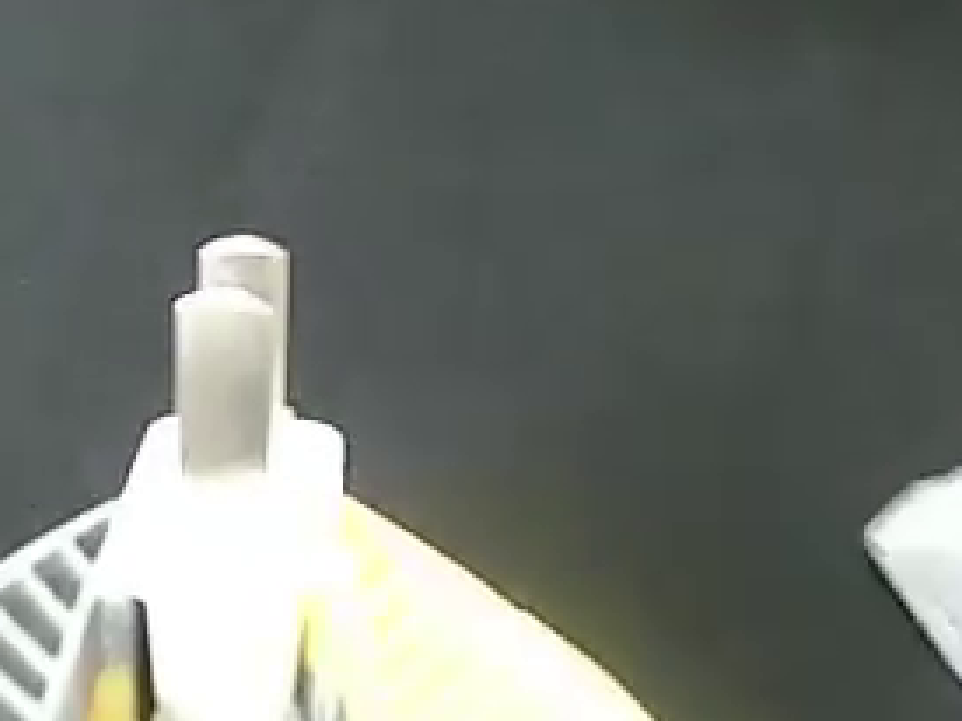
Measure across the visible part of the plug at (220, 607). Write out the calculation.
Real size ≈ 1.5 cm
Endpoints: (101, 588), (301, 620)
Size in pixels = sqrt((301 - 101)^2 + (620 - 588)^2) = 203 px
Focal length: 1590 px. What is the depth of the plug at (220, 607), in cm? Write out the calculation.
Depth = focal length * real size / size in pixels = 1590 * 1.5 / 203 = 11.7 cm
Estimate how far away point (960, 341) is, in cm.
33.5
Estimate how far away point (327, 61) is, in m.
0.326
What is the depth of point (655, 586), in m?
0.308
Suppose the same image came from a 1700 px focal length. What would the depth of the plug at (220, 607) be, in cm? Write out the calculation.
Depth = focal length * real size / size in pixels = 1700 * 1.5 / 203 = 12.6 cm
